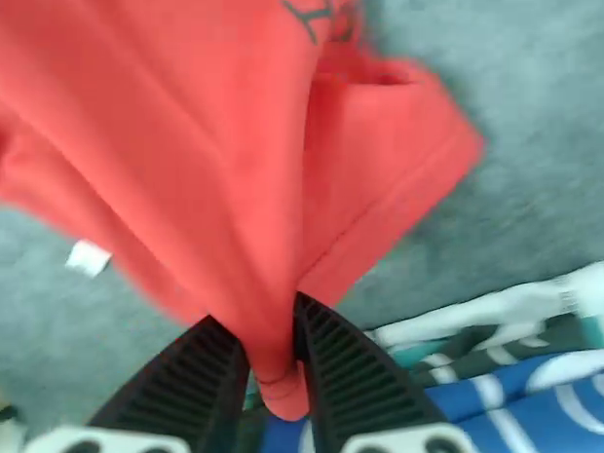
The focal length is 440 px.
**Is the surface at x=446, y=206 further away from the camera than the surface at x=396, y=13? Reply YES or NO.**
YES.

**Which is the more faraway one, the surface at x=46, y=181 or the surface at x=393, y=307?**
The surface at x=393, y=307.

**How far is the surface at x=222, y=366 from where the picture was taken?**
About 9.9 cm.

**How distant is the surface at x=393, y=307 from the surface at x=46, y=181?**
About 16.1 cm.

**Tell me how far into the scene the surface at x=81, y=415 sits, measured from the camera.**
About 24.6 cm.

